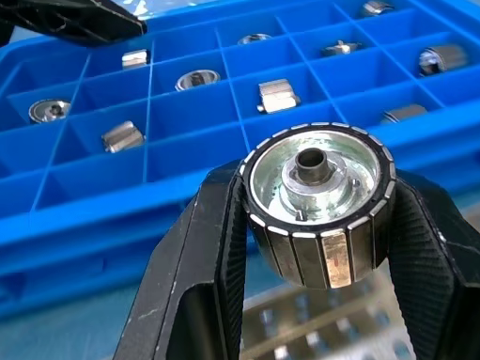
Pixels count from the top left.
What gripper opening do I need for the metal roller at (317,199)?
~31 mm.
